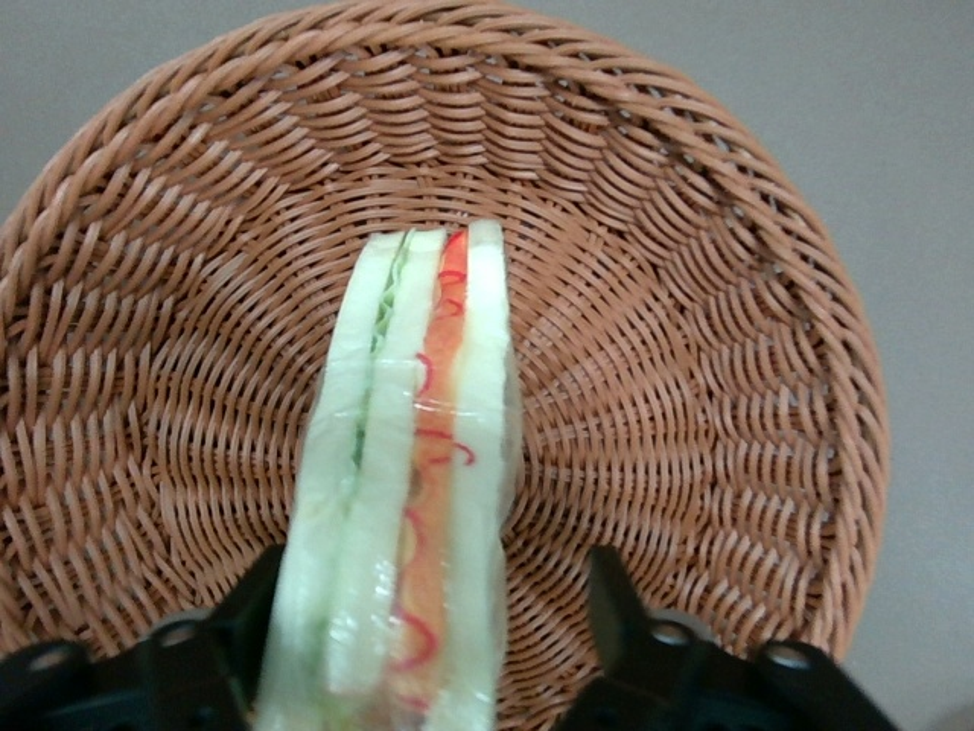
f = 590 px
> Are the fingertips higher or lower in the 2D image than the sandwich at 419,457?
Lower.
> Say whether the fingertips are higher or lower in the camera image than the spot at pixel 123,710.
Higher.
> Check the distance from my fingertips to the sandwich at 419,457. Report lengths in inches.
Approximately 1.5 in.
